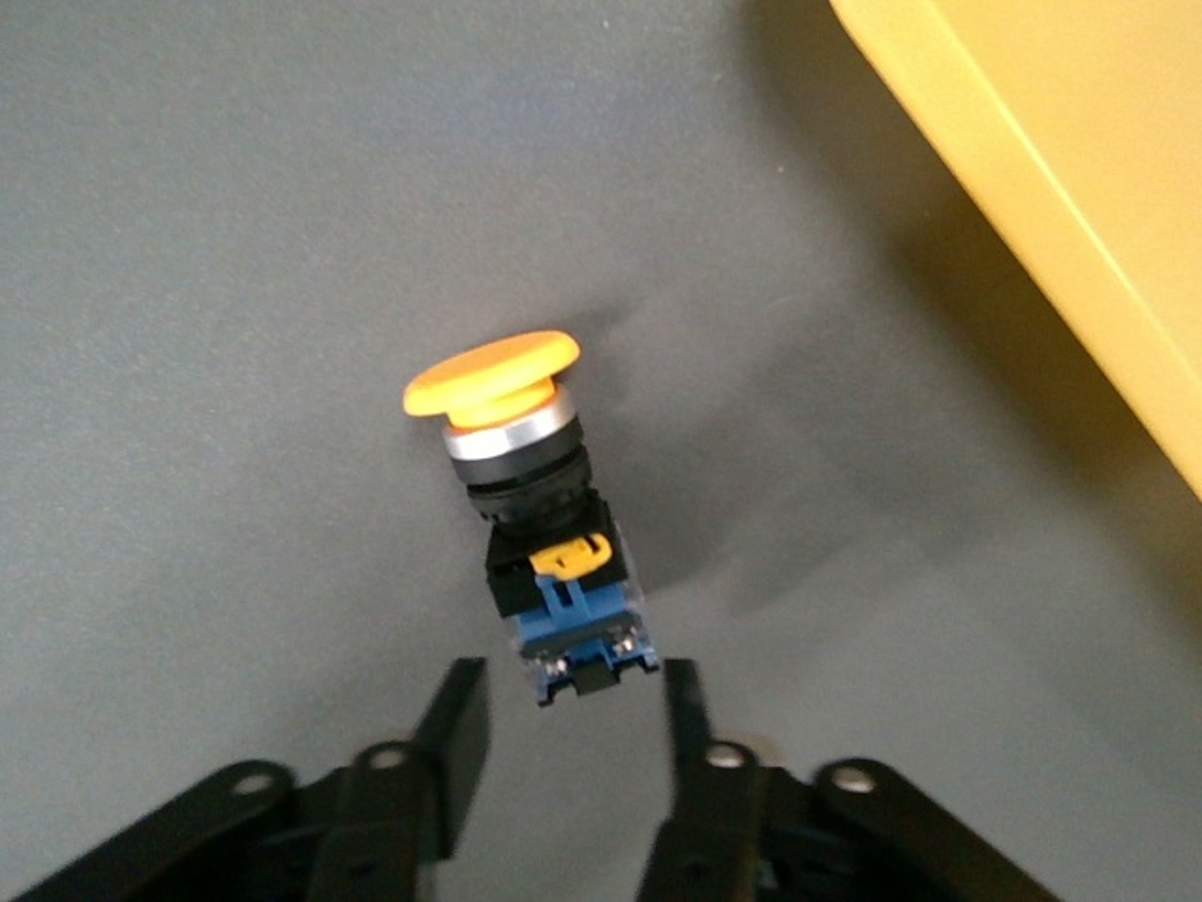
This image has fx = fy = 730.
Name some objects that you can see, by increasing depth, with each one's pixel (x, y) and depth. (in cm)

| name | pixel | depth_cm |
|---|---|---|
| yellow push button switch | [500, 382] | 14.1 |
| yellow plastic bin | [1075, 126] | 16.7 |

